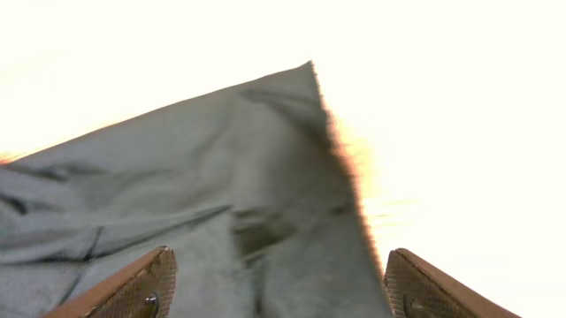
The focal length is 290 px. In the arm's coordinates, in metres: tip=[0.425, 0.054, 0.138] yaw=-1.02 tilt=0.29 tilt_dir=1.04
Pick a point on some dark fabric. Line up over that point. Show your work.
Dark fabric: at (210, 179)
Spot straight below the gripper: (305, 170)
Gap right in the picture: about -0.083 m
Gap up in the picture: about -0.013 m
Picture right, in the arm's axes = (cos(yaw), sin(yaw)) = (cos(-1.02), sin(-1.02)) = (0.523, -0.852)
Picture up, in the arm's axes = (-sin(yaw), cos(yaw)) = (0.852, 0.523)
Move = gap right * picture right + gap up * picture up = -0.083 * (0.523, -0.852) + (-0.013) * (0.852, 0.523) = (-0.054, 0.064) m
New position = tip + move = (0.425, 0.054) + (-0.054, 0.064) = (0.371, 0.118) m
Length of the move = sqrt((-0.054)^2 + 0.064^2) = 0.084 m
Lined up before moving (within 0.02 m)? 0.084 >= 0.02, so no
